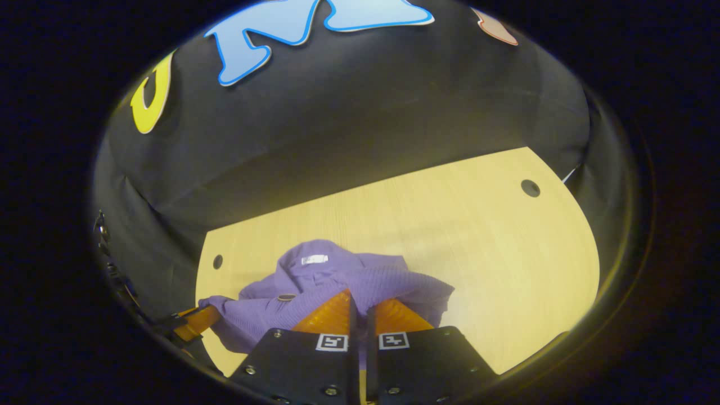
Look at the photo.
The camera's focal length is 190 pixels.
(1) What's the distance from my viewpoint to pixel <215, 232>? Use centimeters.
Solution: 48.8 centimeters
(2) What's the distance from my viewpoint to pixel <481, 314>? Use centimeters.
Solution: 18.4 centimeters
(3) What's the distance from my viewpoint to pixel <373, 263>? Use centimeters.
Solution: 28.4 centimeters
